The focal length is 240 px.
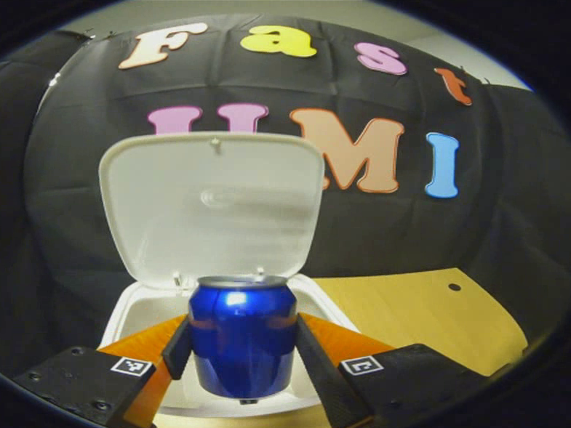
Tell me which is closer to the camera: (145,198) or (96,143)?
(145,198)

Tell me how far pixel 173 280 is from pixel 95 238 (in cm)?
56.3

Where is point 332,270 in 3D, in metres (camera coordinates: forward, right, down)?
(0.724, 0.158, 0.208)

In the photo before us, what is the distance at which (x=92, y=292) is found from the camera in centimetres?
56.6

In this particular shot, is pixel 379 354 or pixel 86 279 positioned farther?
pixel 86 279

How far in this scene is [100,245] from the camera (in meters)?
0.536

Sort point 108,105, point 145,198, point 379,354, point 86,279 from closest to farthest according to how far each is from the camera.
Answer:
1. point 379,354
2. point 145,198
3. point 108,105
4. point 86,279

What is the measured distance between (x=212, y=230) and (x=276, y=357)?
0.445 feet

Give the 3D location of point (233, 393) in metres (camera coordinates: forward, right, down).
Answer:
(0.094, -0.025, 0.121)

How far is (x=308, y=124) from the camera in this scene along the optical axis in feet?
1.867

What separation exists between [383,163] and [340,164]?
144 mm

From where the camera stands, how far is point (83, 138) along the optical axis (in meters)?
0.445

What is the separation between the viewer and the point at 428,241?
0.747 m

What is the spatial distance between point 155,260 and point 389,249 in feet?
2.397

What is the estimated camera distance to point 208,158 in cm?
16.8

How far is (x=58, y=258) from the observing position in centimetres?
49.8

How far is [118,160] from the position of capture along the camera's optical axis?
13.8 cm
